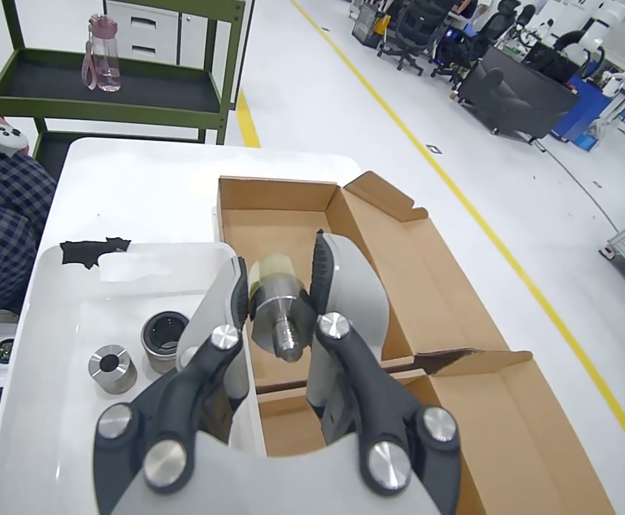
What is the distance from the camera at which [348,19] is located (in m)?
4.98

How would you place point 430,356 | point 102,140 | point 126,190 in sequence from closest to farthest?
point 430,356, point 126,190, point 102,140

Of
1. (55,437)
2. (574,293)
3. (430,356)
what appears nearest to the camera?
(55,437)

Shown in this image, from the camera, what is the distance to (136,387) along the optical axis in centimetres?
32.2

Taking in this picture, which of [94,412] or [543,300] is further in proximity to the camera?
[543,300]

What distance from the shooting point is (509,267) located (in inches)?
72.30

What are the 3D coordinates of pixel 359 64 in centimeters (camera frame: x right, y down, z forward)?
(53.4, -224.6, 344.7)

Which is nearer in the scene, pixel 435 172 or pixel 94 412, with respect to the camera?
pixel 94 412

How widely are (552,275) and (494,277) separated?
0.62 m

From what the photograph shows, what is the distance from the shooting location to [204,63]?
1155mm

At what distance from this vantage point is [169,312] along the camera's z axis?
312mm

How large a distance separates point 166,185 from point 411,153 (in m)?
2.25

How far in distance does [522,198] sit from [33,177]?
317.2 centimetres

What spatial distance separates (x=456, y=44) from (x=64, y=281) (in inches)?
221.96

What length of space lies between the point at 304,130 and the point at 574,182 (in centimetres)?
356.3

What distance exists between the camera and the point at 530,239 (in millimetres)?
2184

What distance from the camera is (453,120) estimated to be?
3.35m

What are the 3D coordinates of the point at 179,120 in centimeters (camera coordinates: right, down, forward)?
(-42.3, -43.0, 90.5)

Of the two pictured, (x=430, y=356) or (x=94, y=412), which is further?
(x=430, y=356)

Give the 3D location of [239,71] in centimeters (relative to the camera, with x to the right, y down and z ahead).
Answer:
(-46.2, -117.1, 182.7)

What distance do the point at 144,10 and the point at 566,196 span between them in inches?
156.54

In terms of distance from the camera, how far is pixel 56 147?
100.5 cm

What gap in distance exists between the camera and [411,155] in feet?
7.74
